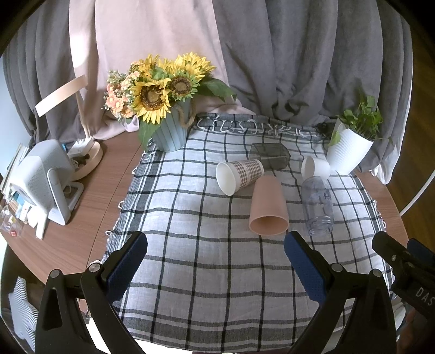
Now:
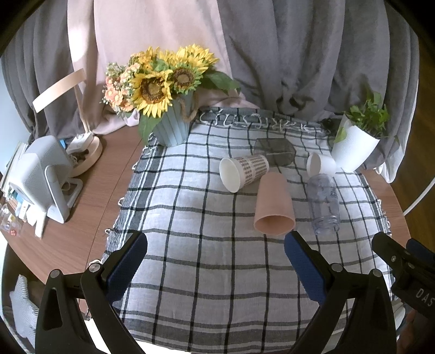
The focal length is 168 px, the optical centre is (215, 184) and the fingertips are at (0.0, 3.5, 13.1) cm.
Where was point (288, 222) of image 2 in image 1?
[282, 223]
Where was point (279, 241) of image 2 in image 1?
[274, 242]
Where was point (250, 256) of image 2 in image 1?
[246, 256]
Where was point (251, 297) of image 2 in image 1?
[247, 296]
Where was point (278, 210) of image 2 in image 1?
[272, 211]
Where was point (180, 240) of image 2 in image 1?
[178, 240]
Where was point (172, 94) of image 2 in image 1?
[170, 102]
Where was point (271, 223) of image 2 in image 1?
[266, 224]
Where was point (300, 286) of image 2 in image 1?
[296, 285]
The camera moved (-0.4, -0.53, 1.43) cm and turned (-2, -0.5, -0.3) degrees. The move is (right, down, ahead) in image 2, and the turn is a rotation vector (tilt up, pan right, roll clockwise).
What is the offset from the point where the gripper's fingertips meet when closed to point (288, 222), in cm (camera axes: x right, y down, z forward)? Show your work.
Same point in image 1: (282, 223)
Lens distortion: small
Corrected for the turn = (282, 223) rotated by (2, 0.5, 0.3) degrees = (283, 217)
Disparity in x = 283 − 288 = -5 px, too small to triangulate
Depth ≈ 27.4 cm
Right of the camera ≈ 12.9 cm
Down from the camera ≈ 6.6 cm
From the fingertips = (right, down, depth) − fingertips = (12.9, 6.6, 27.4) − (0.0, 3.5, 13.1) = (12.9, 3.1, 14.3) cm
Between the fingers? no
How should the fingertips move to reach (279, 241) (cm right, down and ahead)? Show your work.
Same point in image 1: (274, 242)
Lens distortion: small
Corrected for the turn = (274, 242) rotated by (2, 0.5, 0.3) degrees = (275, 236)
Disparity in y = 236 − 241 = -5 px, too small to triangulate
Depth ≈ 28.6 cm
Right of the camera ≈ 12.0 cm
Down from the camera ≈ 10.6 cm
From the fingertips = (right, down, depth) − fingertips = (12.0, 10.6, 28.6) − (0.0, 3.5, 13.1) = (12.0, 7.1, 15.5) cm
Between the fingers? no
